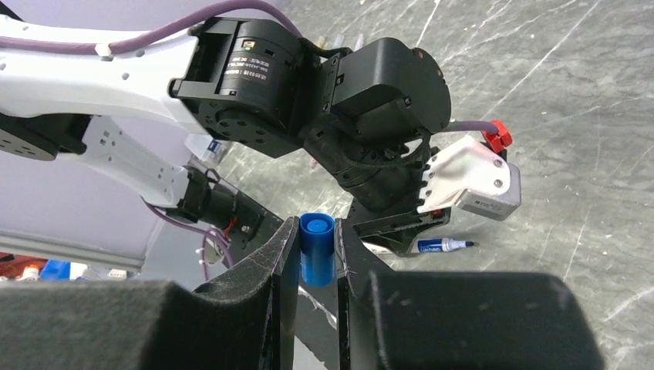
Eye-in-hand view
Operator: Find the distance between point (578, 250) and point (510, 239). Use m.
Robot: About 0.055 metres
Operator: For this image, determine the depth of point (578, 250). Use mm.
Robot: About 292 millimetres
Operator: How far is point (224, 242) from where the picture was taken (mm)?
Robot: About 615 millimetres
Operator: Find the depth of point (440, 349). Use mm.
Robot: About 31 millimetres
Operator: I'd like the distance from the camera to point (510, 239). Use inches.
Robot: About 13.0 inches
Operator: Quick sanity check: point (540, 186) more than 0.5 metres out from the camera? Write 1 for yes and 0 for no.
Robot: 0
